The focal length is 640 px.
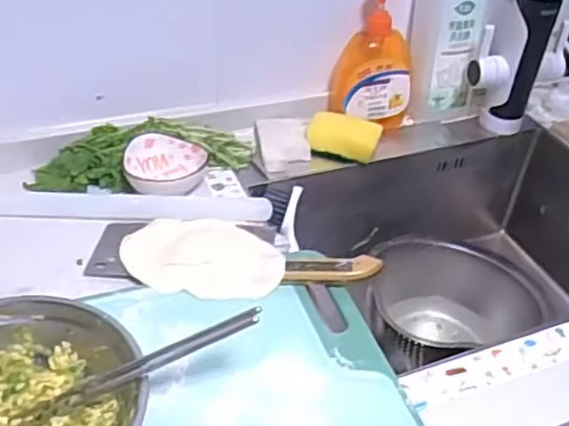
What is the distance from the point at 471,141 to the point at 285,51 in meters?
0.317

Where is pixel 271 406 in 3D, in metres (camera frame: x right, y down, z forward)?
(-0.011, 0.158, 0.524)

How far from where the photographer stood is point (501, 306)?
791mm

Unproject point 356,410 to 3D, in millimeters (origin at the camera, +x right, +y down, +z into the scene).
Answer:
(59, 162, 519)

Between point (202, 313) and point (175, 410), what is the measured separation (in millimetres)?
111

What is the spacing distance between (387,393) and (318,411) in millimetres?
61

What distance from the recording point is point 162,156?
2.511 ft

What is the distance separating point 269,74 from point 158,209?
0.382m

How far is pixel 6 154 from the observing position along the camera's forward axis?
758 mm

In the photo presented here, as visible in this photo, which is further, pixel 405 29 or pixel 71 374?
pixel 405 29

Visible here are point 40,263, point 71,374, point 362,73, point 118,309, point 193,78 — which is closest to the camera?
point 71,374

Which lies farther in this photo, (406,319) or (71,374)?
(406,319)

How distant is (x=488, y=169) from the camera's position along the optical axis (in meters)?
0.926

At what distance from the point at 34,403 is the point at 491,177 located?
70.0cm

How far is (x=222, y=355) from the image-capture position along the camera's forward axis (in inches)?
22.12

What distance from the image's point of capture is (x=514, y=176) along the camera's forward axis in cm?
93.1

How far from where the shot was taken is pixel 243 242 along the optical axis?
64.3 cm

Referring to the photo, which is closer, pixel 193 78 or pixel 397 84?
pixel 397 84

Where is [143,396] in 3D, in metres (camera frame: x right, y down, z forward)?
(-0.103, 0.134, 0.472)

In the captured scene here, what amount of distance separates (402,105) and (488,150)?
139mm

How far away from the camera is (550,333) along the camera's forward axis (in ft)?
1.979

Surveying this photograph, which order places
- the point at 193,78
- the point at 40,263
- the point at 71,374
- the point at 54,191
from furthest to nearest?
the point at 193,78, the point at 54,191, the point at 40,263, the point at 71,374

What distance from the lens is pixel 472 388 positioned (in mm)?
559
